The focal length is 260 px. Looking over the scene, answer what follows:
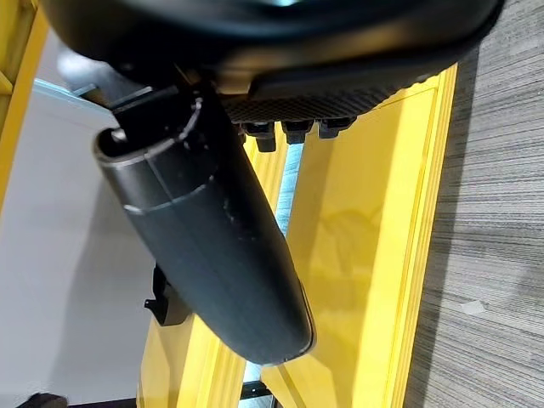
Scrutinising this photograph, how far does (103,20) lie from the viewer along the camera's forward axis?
0.044 meters

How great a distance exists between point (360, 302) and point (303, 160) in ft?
1.660

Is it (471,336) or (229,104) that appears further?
(471,336)

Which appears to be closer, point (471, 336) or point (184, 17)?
point (184, 17)

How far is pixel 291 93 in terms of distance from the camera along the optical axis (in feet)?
0.210

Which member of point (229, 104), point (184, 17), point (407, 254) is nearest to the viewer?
point (184, 17)

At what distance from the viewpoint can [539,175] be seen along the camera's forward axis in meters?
0.483

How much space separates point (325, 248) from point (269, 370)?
17.54 inches

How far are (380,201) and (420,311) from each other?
11.79 inches

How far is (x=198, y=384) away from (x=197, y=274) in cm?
32.1

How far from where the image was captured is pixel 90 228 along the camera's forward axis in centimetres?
88.4

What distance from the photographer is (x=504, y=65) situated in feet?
1.841

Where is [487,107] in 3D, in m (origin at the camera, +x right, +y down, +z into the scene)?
(0.492, -0.235, 0.579)

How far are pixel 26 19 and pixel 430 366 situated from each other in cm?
112.2

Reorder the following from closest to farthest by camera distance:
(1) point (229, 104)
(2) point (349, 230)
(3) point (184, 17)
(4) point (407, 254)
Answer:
(3) point (184, 17) → (1) point (229, 104) → (4) point (407, 254) → (2) point (349, 230)

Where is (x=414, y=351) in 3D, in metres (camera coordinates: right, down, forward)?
(0.353, 0.345, 0.627)

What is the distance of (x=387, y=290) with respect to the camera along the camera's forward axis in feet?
1.665

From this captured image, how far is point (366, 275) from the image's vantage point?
56.0 centimetres

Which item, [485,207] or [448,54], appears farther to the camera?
[485,207]

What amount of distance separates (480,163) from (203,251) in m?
0.716

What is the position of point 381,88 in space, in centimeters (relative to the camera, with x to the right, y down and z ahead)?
(2.8, -3.1, 6.4)

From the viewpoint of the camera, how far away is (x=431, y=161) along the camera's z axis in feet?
1.622

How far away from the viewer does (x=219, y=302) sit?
70 millimetres
